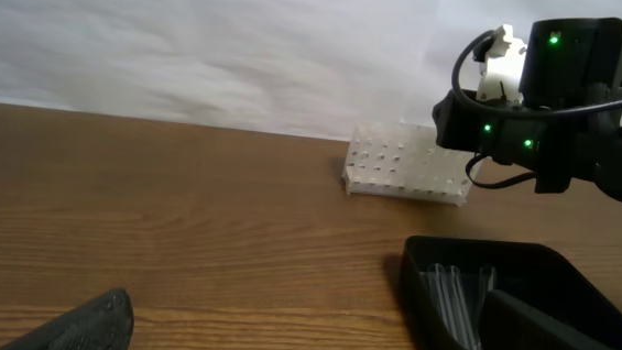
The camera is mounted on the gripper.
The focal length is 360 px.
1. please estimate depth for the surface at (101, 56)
21.5 in or so.
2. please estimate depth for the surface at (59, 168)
17.1 in or so.
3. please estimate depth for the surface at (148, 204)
16.0 in or so.
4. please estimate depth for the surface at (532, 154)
12.4 in or so.
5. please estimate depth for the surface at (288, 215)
17.3 in or so.
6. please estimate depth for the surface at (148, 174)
18.1 in or so.
